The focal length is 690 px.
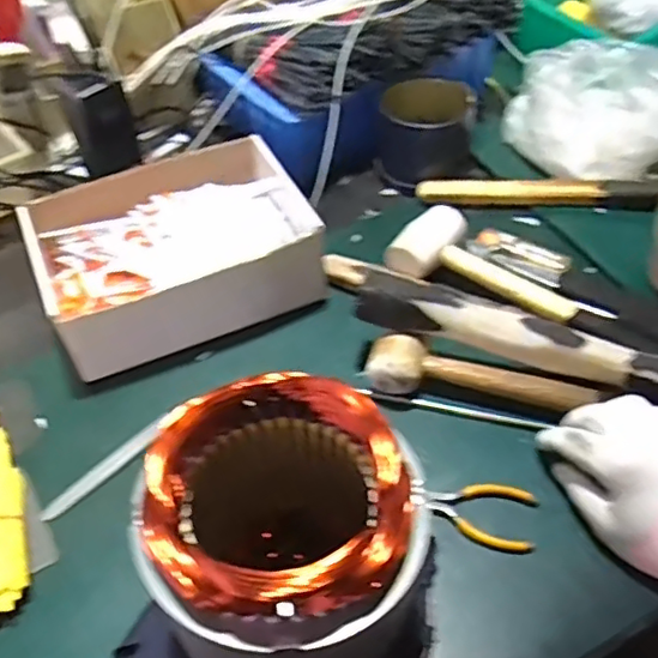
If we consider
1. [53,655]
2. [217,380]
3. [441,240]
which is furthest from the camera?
[441,240]

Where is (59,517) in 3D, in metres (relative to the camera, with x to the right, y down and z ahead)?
(-0.212, 0.148, 0.522)

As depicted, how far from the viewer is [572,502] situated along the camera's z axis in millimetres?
512

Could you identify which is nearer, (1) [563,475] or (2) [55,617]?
(2) [55,617]

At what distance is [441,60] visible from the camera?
763mm

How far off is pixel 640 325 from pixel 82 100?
1.877 feet

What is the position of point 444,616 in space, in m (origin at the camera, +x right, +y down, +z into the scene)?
(0.080, 0.199, 0.459)

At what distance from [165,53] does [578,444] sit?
64.7 centimetres

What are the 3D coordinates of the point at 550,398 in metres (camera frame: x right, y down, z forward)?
(0.180, 0.058, 0.569)

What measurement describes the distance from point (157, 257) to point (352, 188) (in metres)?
0.25

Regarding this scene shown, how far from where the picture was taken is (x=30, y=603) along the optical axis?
470 millimetres

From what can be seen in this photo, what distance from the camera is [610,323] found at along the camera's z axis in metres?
0.63

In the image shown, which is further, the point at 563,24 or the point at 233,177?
the point at 563,24

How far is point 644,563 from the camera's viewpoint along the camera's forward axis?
1.541ft

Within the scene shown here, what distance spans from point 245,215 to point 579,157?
34.9 cm

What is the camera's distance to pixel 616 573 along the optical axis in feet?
1.58

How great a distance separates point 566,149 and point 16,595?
2.190 ft

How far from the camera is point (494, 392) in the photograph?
58.1 cm

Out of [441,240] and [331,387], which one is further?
[441,240]

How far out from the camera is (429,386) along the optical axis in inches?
23.21

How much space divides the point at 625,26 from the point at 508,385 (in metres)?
0.54

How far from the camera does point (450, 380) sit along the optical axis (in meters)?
0.59

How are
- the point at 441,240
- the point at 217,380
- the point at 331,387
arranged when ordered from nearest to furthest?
the point at 331,387
the point at 217,380
the point at 441,240
